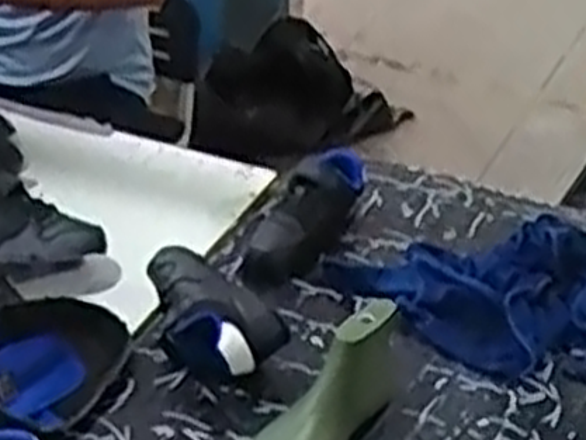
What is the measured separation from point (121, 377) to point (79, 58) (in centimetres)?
81.3

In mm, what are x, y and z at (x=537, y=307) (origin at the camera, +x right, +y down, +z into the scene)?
(223, 79, 1009)

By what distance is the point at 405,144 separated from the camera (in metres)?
2.891

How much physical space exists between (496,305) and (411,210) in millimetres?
205

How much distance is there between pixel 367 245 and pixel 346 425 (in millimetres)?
291

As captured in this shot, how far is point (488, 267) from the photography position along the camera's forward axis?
1.043 metres

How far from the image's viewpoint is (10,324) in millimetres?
933

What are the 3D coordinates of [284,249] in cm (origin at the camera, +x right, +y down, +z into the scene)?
(-0.8, 2.8, 106.1)

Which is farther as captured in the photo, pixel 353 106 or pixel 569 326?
pixel 353 106

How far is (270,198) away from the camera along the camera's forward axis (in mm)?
1190

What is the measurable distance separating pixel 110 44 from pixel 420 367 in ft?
2.923

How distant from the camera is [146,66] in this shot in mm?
1781

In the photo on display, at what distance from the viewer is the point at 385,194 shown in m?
1.189

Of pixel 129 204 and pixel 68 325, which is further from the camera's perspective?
pixel 129 204

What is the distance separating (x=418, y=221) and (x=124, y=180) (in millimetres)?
322

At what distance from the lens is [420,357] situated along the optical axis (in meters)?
0.980

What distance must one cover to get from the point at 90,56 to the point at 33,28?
11.8 centimetres

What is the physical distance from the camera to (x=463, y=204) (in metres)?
1.195

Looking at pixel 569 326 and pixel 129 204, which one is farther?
pixel 129 204

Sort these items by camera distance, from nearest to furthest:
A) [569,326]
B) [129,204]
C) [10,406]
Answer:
[10,406], [569,326], [129,204]

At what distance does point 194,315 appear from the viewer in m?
0.937

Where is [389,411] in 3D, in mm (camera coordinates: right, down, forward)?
(81, 159, 924)

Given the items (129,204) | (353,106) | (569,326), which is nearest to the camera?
(569,326)
